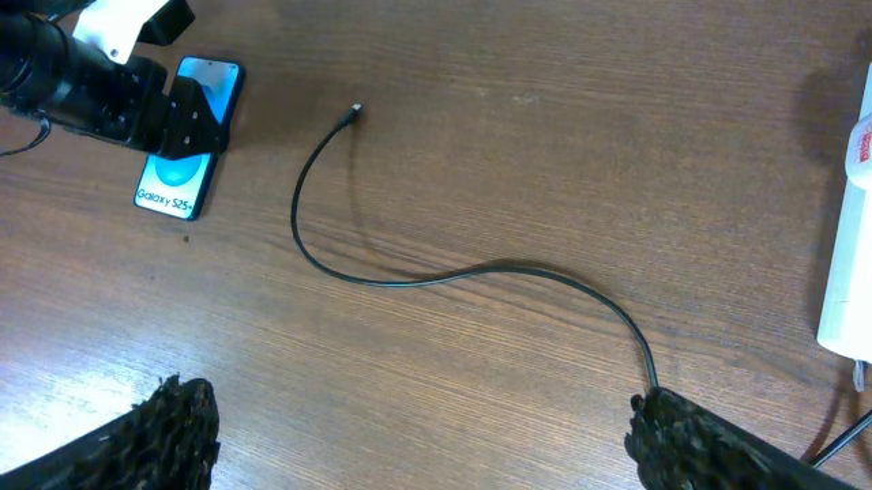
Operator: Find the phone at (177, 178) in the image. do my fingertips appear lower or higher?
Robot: The fingertips are lower in the image.
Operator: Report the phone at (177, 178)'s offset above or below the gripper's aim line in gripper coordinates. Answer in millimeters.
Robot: Shift 46 millimeters down.
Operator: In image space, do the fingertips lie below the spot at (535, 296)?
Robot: Yes.
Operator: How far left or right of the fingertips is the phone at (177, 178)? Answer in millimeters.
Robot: Should be 244 millimeters to the left.
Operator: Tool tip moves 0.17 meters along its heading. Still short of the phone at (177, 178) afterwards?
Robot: yes
